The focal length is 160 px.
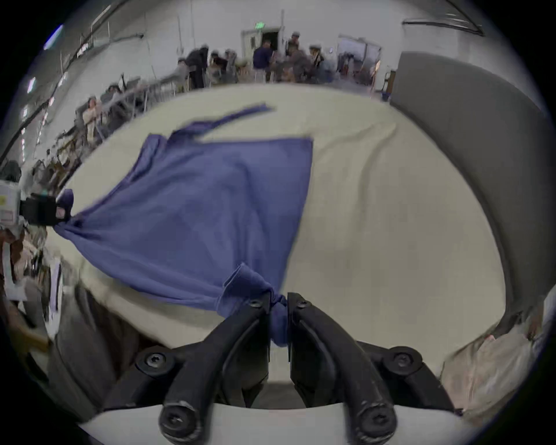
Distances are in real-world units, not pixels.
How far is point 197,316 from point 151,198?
232mm

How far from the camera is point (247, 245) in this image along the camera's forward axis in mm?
160

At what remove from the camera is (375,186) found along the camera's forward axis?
0.877 ft

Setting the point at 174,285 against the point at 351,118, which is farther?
the point at 351,118

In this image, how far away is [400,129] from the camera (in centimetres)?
48.6

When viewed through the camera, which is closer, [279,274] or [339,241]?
[279,274]

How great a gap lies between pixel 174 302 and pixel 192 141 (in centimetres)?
39.1

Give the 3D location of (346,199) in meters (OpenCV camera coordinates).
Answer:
(0.109, -0.037, 0.246)

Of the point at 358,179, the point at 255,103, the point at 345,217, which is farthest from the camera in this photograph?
the point at 255,103

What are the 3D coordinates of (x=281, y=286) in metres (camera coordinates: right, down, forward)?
(0.004, 0.068, 0.167)

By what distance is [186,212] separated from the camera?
0.182 metres

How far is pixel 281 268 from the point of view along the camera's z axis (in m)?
0.165

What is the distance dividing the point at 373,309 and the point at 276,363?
0.406ft

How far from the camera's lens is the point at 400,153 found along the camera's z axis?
14.03 inches

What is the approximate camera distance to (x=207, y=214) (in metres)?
0.183

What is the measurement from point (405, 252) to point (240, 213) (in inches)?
9.31

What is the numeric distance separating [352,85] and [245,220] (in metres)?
6.737

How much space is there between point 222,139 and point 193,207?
0.263 m

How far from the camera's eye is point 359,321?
5.80 inches

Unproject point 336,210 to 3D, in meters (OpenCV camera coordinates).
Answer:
(0.086, -0.018, 0.233)

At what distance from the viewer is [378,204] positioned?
242 mm

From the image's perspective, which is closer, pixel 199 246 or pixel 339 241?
pixel 199 246

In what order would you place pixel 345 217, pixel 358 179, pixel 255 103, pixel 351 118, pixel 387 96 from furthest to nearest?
1. pixel 387 96
2. pixel 255 103
3. pixel 351 118
4. pixel 358 179
5. pixel 345 217
